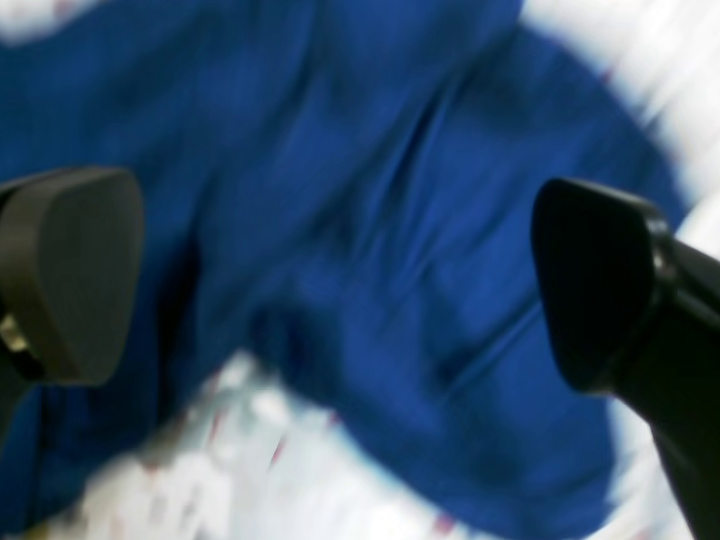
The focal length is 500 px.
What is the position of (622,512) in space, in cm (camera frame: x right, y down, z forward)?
(12.7, 11.8, 25.2)

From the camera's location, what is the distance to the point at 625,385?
72 mm

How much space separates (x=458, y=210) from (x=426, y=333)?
6.4 centimetres

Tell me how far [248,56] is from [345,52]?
50mm

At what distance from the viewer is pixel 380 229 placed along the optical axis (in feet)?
0.814

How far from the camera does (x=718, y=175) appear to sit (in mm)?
263

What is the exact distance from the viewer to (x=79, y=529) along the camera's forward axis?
23.7 cm

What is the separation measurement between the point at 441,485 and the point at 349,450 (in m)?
0.048

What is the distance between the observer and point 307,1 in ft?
0.827

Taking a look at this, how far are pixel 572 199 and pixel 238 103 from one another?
20.9 centimetres

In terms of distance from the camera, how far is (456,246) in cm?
25.3

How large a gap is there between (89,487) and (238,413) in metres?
0.081

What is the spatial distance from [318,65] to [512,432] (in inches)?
8.19

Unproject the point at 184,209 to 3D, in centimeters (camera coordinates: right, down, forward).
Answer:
(-9.0, -3.1, 24.7)

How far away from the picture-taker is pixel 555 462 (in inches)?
9.85

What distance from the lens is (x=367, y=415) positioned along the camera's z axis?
246mm

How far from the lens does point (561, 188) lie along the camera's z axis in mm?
83

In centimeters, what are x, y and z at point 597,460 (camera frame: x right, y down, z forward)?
(11.6, 9.3, 25.2)
